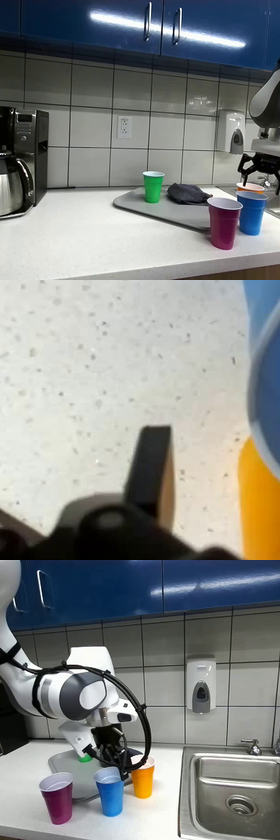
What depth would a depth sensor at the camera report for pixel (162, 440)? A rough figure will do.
About 15 centimetres
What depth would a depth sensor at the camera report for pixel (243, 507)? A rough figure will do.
About 30 centimetres
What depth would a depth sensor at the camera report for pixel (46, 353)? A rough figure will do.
About 29 centimetres
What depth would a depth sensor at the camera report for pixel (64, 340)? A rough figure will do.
About 29 centimetres
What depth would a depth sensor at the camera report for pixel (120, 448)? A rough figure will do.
About 32 centimetres
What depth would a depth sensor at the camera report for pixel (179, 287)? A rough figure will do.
About 28 centimetres
